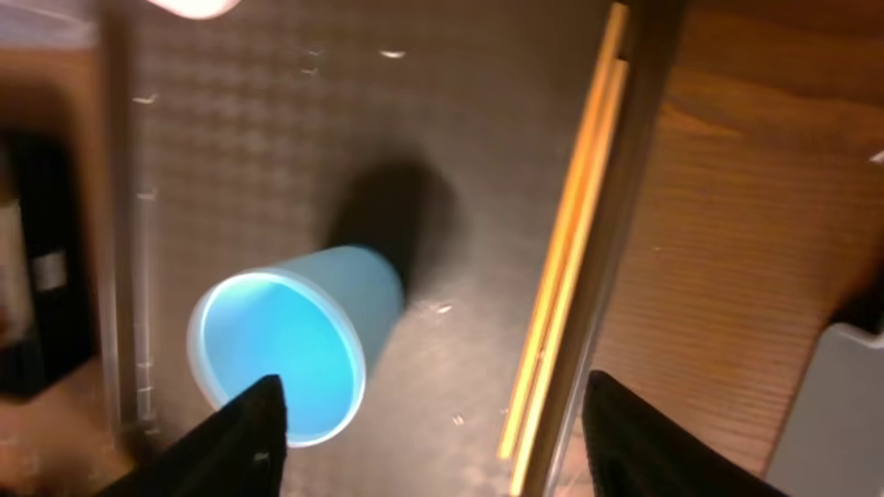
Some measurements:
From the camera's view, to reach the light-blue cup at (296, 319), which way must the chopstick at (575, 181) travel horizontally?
left
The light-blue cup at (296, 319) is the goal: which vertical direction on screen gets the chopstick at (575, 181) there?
down
